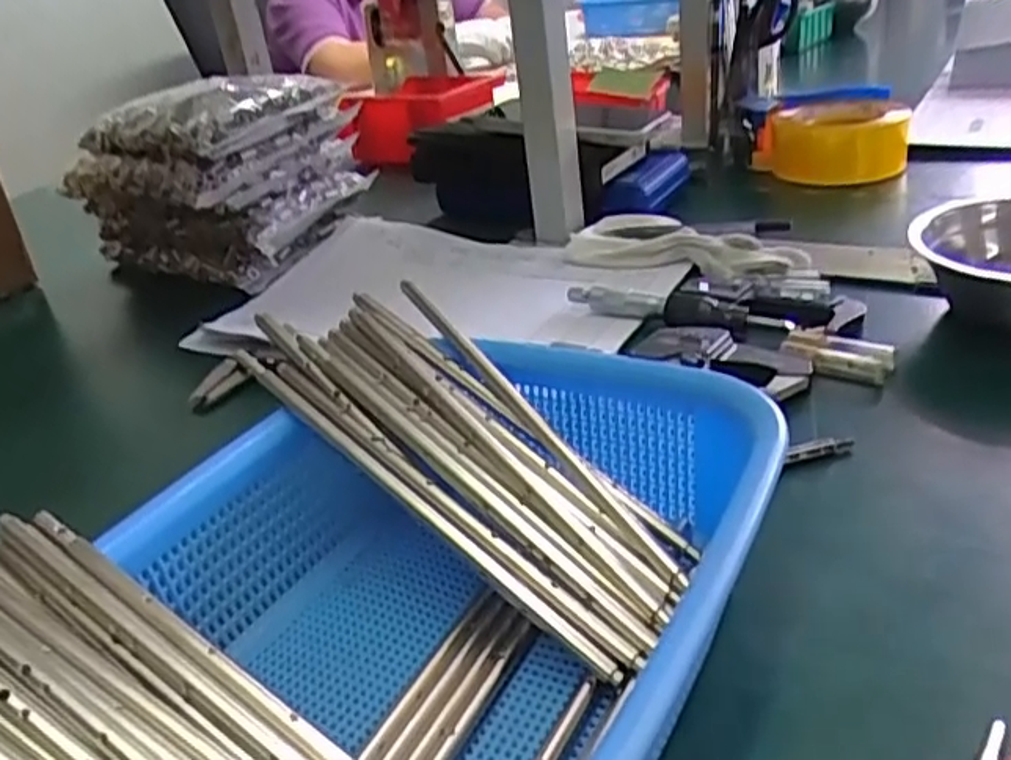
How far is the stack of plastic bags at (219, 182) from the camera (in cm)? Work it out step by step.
Endpoints: (62, 179), (374, 179)
Physical span ≈ 27.1 cm
Span in the image = 374 − 62 = 312 px
Focal length ≈ 890 px
Depth = focal length × physical span / span in the image = 890 × 27.1 / 312 = 77.3 cm
